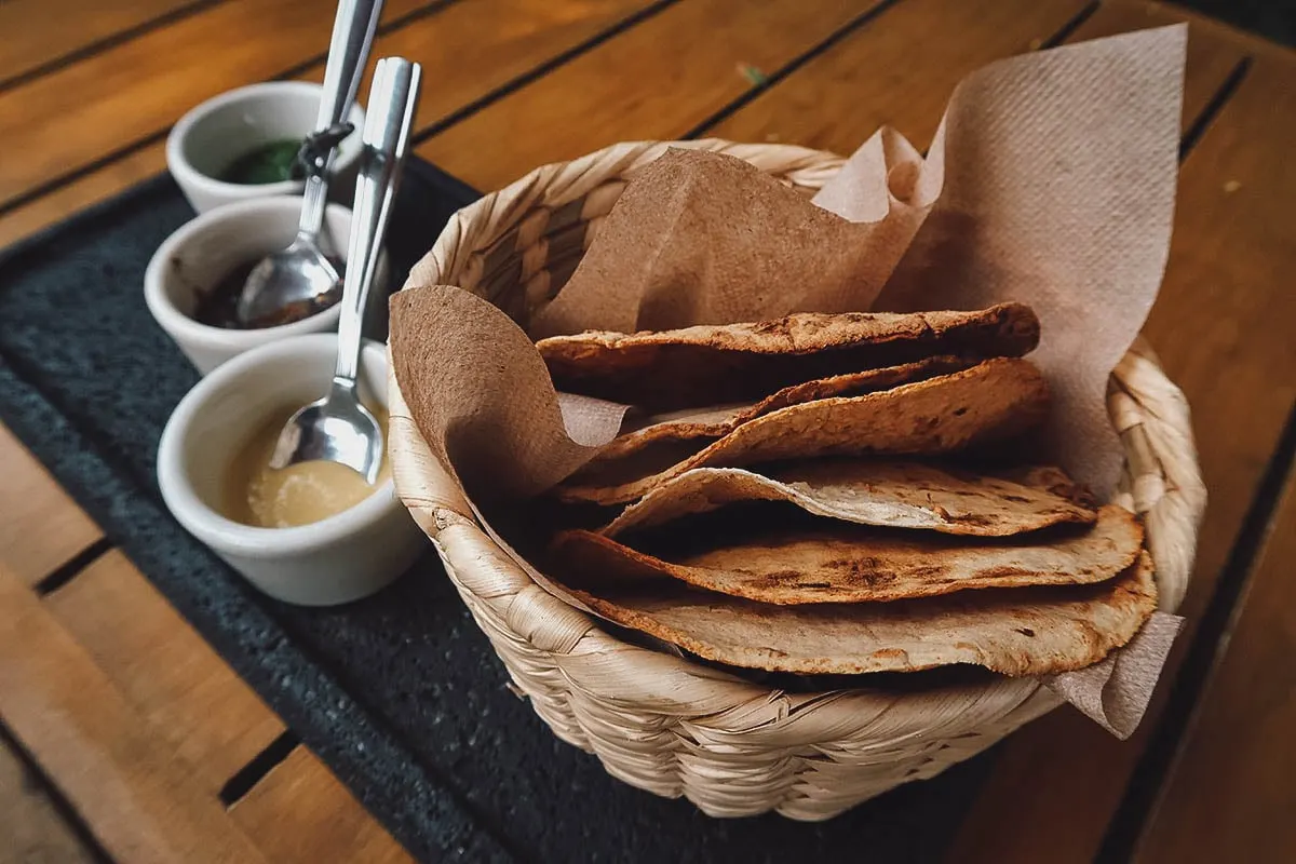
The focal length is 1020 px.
Between the metal spoon at column 370, row 216 and the stack of flatbread at column 842, row 500, the nearer to the camera turns out to be the stack of flatbread.
Between the small white dipping bowl at column 225, row 436 and the flatbread at column 892, row 624, the nearer to the camera turns out to be the flatbread.
Between the point at column 522, row 588 and the point at column 61, row 571, the nearer to the camera turns out to be the point at column 522, row 588.
The straight-line distance between the point at column 140, row 678 and the stack of flatbread at column 842, row 500 is 7.8 inches.
The camera's distance to the point at column 336, row 608 comes out to 12.0 inches.
